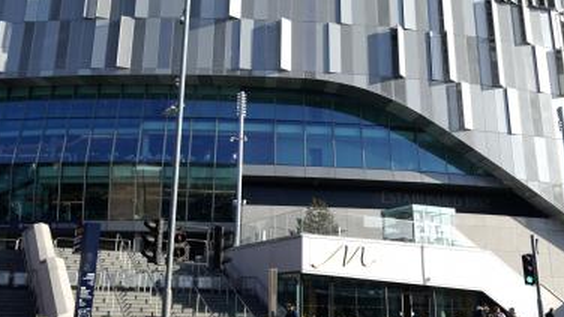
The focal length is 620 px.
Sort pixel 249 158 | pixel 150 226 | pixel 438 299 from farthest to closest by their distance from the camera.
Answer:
pixel 249 158 > pixel 438 299 > pixel 150 226

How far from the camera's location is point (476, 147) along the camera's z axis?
41118 mm

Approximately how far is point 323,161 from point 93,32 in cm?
1747

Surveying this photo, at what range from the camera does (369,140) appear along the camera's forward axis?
138 ft

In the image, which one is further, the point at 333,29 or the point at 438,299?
the point at 333,29

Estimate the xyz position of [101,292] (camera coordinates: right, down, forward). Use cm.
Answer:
(-784, 577, 2791)

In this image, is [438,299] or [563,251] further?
[563,251]

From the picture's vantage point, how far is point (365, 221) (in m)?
31.6

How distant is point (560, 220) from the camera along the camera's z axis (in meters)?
42.0

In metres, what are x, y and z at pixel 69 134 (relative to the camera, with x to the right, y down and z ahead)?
(-14.06, -1.68, 42.03)

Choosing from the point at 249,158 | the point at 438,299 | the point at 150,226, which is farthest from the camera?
the point at 249,158

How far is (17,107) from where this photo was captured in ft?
143

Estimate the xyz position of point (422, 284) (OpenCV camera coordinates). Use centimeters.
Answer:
(699, 620, 3087)

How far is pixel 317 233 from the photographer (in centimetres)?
3026

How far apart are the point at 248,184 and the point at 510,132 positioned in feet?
60.2

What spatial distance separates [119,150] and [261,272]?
603 inches

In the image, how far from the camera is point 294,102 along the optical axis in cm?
4267

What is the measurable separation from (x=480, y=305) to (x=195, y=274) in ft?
48.8

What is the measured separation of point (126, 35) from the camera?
1622 inches

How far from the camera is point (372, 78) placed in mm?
41439

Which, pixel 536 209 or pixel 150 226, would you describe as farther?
pixel 536 209

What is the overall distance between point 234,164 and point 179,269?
36.3 ft

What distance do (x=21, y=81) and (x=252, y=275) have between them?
876 inches
